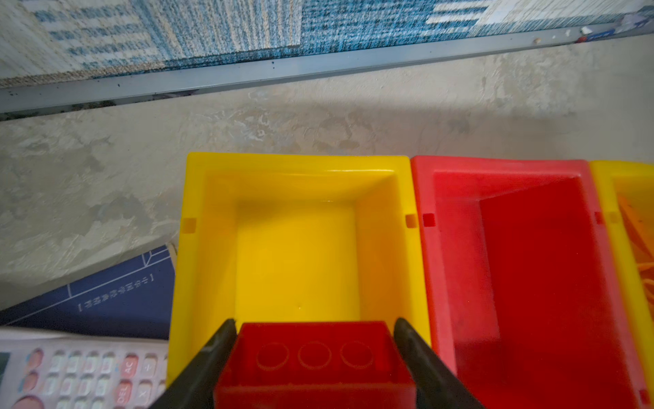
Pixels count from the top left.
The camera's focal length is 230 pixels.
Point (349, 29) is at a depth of 234 millimeters.
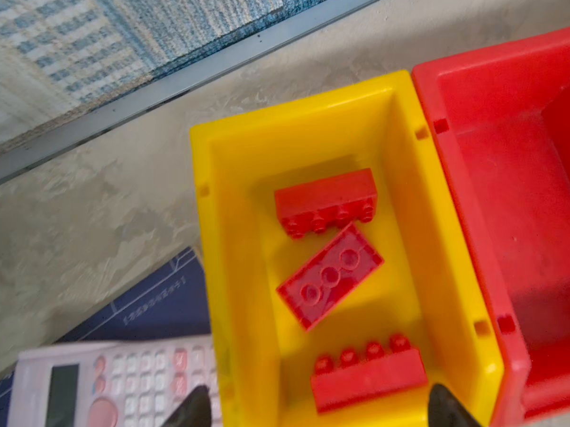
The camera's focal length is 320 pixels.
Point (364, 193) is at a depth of 192 millimeters.
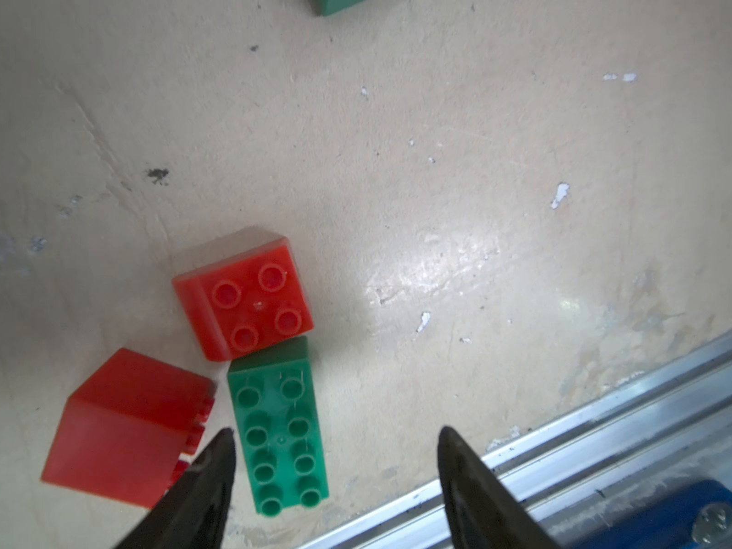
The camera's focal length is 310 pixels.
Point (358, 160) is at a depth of 122 millimeters.
